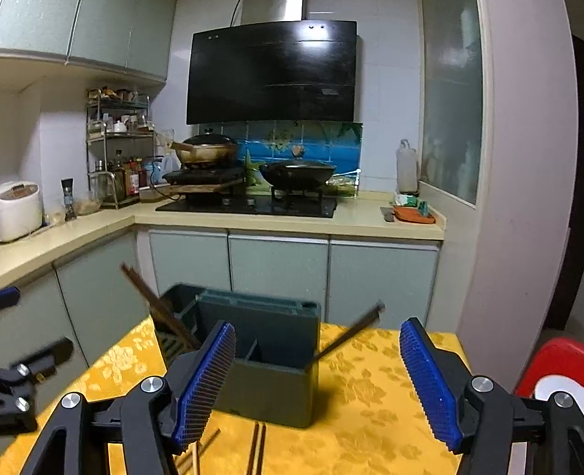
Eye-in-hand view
Please determine whether the spot at (213, 153) is closer to the camera than the spot at (374, 253). Write 1 for yes and 0 for no.
0
At what distance from the camera does the spot at (327, 76) appear? Roughly is fine. Reply in plain English.
The picture puts the spot at (327, 76) at a depth of 1.2 metres.
depth of the spot at (171, 50)
Roughly is fine. Reply in plain English.
The estimated depth of the spot at (171, 50) from the camera is 1.4 metres.
In this picture, how far from the camera is the spot at (402, 95)? Roughly is fine. Reply in plain English.
Looking through the camera, the spot at (402, 95) is about 1.3 metres away.
How long would a straight line from the spot at (171, 50) to the spot at (327, 76) be? Roughly is fine. Reply in plain English.
Measured in 3D, the distance from the spot at (171, 50) to the spot at (327, 76) is 1.0 metres.
